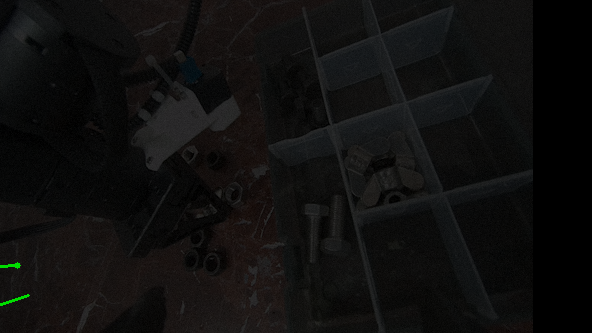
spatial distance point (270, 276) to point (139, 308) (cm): 19
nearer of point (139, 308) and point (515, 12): point (139, 308)
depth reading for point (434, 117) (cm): 22
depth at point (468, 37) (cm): 20
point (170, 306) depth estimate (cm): 30
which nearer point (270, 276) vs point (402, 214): point (402, 214)
